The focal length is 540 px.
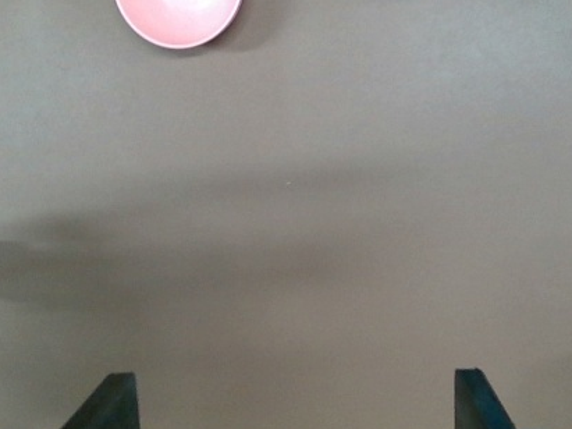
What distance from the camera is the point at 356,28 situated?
0.548 meters

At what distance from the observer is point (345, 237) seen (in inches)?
23.62

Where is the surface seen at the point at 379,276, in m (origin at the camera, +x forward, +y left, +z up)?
(0.602, -0.105, -0.069)

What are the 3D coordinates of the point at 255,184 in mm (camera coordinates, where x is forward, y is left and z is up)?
(608, 33, 34)

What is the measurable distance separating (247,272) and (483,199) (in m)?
0.277

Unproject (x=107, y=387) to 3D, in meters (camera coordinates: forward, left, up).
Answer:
(0.144, 0.045, -0.044)

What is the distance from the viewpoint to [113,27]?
602mm

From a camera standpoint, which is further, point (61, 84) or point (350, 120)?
point (61, 84)

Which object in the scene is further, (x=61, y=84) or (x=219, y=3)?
(x=61, y=84)

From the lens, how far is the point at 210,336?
2.171 ft

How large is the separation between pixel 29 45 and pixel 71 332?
34.7cm

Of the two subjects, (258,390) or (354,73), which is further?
(258,390)

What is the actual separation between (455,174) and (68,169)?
444 mm

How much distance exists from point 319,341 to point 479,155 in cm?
27.9

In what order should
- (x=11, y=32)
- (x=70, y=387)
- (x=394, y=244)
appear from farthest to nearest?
(x=70, y=387)
(x=11, y=32)
(x=394, y=244)

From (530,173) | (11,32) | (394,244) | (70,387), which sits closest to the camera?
(530,173)

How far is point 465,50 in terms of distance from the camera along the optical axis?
0.530 metres

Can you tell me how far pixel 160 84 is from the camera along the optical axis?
606 millimetres

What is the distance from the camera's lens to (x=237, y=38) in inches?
22.69

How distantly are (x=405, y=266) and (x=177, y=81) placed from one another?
1.068 feet

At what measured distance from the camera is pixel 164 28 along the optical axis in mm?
568

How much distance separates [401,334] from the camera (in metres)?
0.611

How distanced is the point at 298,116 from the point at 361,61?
89mm
